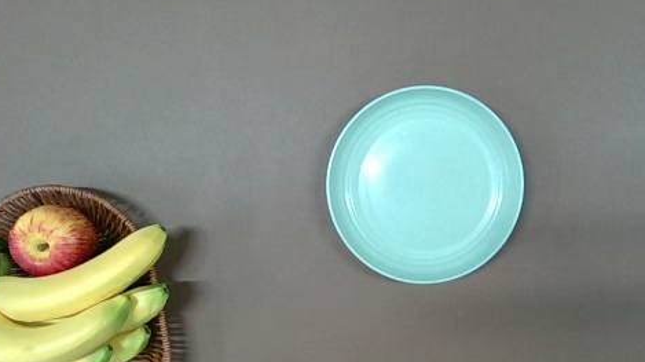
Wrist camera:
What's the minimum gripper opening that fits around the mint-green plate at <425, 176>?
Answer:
approx. 19.9 cm
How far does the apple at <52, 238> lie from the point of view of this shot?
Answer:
approx. 50.9 cm
